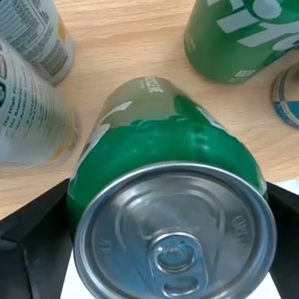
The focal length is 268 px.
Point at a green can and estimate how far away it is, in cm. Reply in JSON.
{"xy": [170, 180], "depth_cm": 7.2}
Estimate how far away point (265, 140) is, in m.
0.206
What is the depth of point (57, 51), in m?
0.170
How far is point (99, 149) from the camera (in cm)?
8.2
